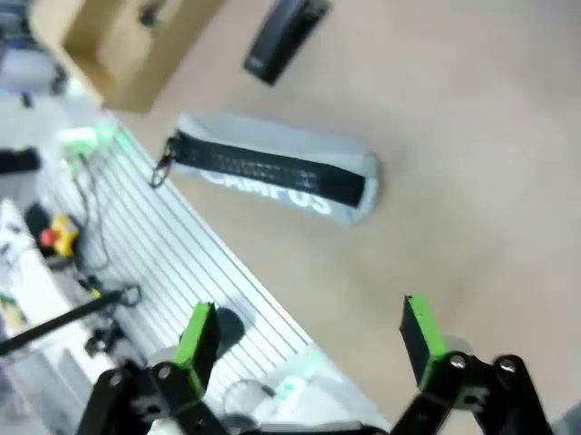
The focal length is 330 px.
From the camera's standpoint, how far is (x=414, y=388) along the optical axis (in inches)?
13.85

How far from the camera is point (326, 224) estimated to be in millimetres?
357

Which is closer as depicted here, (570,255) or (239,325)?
(570,255)

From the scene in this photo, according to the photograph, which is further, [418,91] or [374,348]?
[374,348]

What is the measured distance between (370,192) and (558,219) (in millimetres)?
214

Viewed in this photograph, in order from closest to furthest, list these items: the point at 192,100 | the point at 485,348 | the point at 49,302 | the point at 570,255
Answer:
the point at 570,255 → the point at 485,348 → the point at 192,100 → the point at 49,302

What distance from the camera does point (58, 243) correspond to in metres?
0.68

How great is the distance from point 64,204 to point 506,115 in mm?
943

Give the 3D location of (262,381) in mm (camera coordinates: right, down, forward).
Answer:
(-54, 308, 596)

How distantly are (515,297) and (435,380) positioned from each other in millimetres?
289

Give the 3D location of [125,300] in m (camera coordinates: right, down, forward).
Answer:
(-0.360, 0.168, 0.650)

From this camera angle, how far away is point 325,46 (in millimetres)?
321

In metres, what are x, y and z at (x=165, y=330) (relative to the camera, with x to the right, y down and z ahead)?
(-0.277, 0.237, 0.672)

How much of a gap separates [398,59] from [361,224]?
178 mm

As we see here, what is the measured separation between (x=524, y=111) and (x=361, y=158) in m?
0.18

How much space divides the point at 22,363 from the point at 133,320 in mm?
470

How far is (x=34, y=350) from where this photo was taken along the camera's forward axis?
735mm

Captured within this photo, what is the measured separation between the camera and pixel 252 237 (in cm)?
39.2

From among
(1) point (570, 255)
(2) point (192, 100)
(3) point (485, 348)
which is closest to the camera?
(1) point (570, 255)

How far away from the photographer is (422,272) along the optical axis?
1.075ft

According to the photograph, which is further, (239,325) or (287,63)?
(239,325)

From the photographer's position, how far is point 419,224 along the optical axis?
1.053ft

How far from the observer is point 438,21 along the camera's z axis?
0.27 meters
